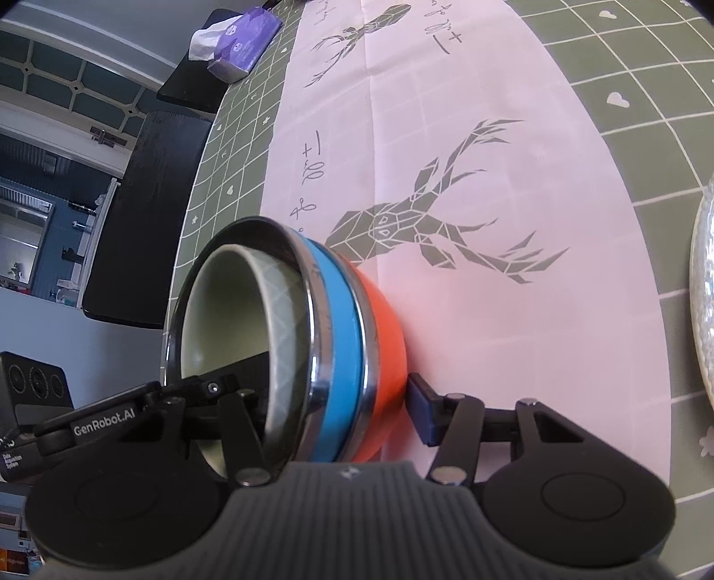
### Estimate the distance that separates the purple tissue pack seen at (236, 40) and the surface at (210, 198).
Between the purple tissue pack seen at (236, 40) and the surface at (210, 198), the distance is 0.357 m.

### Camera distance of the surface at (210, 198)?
The estimated depth of the surface at (210, 198) from the camera is 0.430 m.

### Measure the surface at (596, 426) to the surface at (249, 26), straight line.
The vector from the surface at (596, 426) to the surface at (249, 26) has a length of 0.760 m.

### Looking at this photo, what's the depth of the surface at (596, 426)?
The depth of the surface at (596, 426) is 0.113 m.

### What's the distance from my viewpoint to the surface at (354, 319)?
Looking through the camera, the surface at (354, 319) is about 0.110 m away.

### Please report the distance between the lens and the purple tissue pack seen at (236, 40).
In camera coordinates, the purple tissue pack seen at (236, 40) has a depth of 0.467 m.

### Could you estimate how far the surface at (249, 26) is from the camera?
The surface at (249, 26) appears at a camera distance of 0.468 m.

